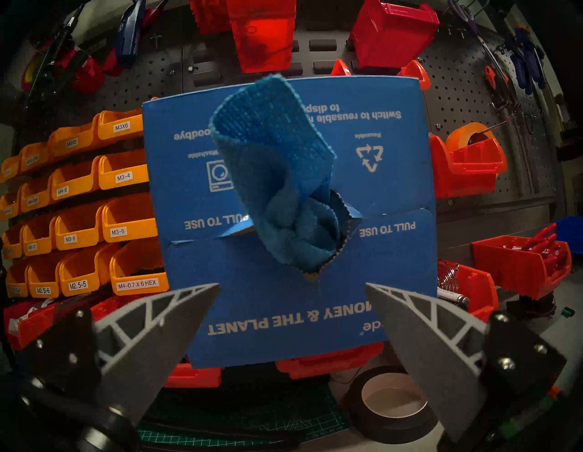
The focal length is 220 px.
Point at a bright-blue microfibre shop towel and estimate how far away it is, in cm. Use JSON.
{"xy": [277, 177], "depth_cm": 9.1}
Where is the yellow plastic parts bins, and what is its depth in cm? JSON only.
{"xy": [122, 170], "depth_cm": 28.2}
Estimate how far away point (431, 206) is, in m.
0.14
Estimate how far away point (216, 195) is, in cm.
13.0
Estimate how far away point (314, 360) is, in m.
0.20
